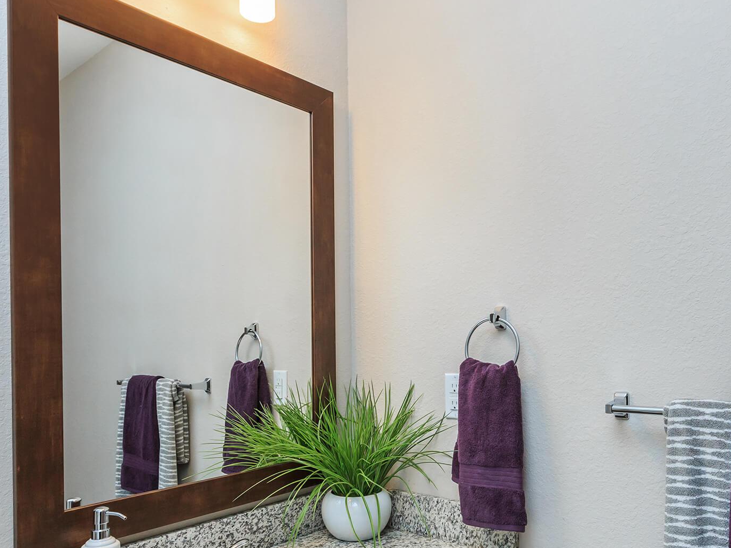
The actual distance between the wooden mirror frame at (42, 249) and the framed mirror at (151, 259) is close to 187mm.
